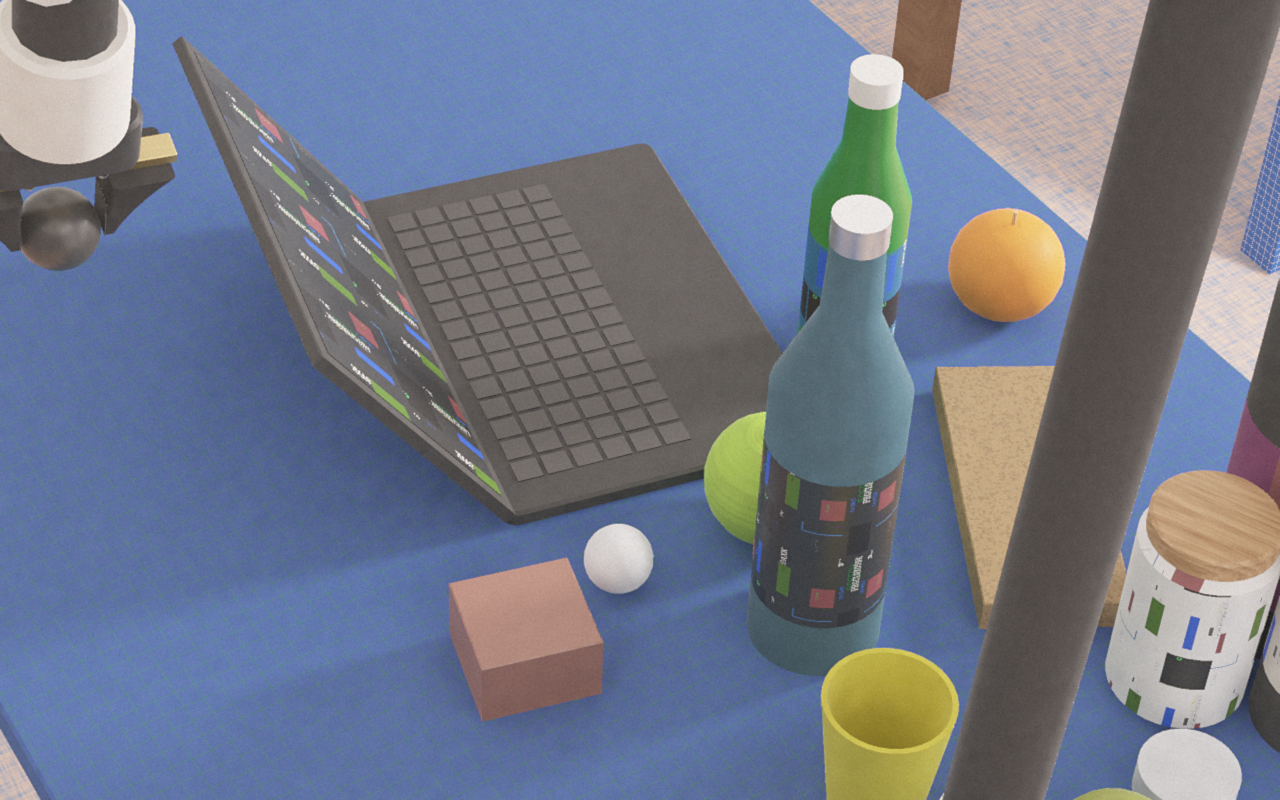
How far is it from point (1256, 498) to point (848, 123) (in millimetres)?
321

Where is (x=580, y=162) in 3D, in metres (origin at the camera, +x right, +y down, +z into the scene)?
(-0.041, -0.163, 1.734)

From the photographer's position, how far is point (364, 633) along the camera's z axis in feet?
4.692

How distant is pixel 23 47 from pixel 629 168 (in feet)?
2.319

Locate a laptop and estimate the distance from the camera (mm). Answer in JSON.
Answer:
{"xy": [508, 312], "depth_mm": 1616}

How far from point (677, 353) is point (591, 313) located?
0.215 ft

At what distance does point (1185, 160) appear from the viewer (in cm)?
87.6

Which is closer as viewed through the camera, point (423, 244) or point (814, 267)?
point (814, 267)

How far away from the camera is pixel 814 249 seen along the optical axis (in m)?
1.523

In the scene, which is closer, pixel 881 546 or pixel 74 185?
pixel 881 546

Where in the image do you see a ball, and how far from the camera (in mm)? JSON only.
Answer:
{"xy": [618, 558], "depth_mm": 1432}

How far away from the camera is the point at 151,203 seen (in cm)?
170.5

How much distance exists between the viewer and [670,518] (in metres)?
1.505

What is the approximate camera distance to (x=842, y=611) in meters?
1.384

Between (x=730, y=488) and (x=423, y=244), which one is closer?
(x=730, y=488)

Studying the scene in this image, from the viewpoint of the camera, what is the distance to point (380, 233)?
1671mm

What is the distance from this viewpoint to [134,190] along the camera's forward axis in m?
1.170

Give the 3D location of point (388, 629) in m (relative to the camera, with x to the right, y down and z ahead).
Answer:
(-0.142, 0.130, 1.433)

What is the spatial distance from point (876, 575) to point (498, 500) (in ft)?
0.767
